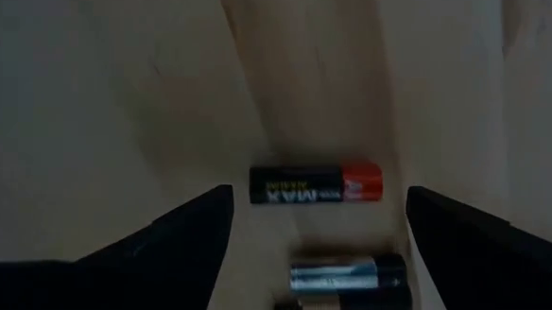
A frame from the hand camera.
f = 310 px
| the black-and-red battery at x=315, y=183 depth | 11 centimetres |
